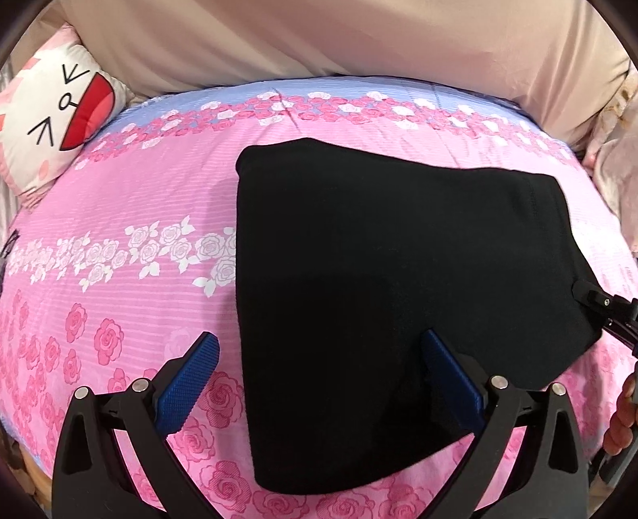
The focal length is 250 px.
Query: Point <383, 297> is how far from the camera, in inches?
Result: 5
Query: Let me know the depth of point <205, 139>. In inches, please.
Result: 11
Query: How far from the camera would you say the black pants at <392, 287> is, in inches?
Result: 5
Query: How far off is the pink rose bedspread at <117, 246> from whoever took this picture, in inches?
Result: 7
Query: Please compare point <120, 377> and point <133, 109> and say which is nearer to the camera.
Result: point <120, 377>
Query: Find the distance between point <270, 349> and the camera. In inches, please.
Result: 4
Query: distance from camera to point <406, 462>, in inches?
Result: 3
